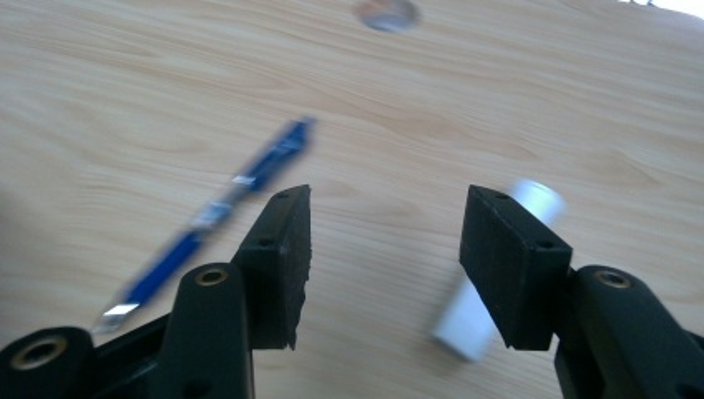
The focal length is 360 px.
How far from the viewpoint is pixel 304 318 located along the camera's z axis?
0.164m

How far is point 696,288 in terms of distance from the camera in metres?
0.175

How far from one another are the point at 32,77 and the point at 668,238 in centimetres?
39.6

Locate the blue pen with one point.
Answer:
(224, 205)

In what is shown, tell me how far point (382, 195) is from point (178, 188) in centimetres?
11.2

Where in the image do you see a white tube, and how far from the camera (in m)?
[470,321], 0.145 m

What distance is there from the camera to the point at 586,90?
0.799 ft

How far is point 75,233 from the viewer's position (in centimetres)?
18.3

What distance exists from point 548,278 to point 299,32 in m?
0.254

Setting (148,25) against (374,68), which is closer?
(374,68)

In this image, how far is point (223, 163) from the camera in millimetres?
206

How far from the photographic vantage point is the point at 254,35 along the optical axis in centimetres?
26.5

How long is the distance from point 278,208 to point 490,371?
12.5cm

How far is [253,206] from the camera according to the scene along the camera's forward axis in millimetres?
192

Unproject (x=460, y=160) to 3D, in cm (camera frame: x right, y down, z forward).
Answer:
(6.4, -2.3, 21.1)

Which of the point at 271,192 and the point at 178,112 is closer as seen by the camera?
the point at 271,192

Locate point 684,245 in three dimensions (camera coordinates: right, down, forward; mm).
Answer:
(174, 24, 187)

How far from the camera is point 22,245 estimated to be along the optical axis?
17.9cm

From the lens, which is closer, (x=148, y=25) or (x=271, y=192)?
(x=271, y=192)
